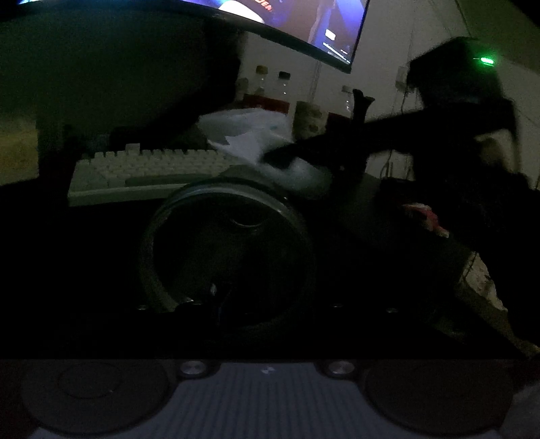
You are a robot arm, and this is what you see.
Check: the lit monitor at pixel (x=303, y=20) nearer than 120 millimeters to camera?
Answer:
no
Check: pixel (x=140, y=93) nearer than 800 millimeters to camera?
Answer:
yes
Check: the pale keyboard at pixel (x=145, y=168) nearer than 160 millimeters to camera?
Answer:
no
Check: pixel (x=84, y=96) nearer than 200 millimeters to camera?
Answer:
no
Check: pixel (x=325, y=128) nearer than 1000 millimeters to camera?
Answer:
yes
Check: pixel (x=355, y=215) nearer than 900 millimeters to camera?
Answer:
yes
